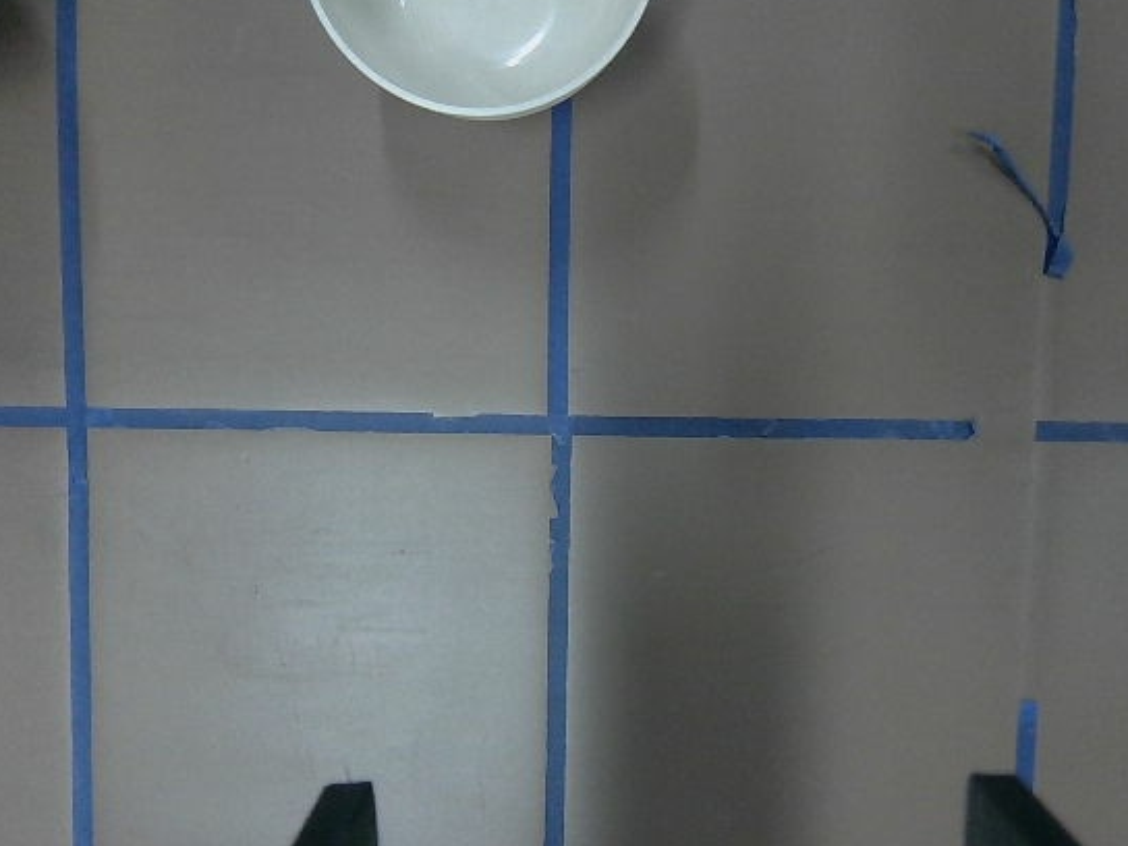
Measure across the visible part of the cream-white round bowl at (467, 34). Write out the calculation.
Real size ≈ 12.5 cm
Edge pixels: (330, 35), (629, 35)
Apparent size = 629 − 330 = 299 px
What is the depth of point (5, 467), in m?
0.481
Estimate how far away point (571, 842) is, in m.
0.497
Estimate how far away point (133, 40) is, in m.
0.466
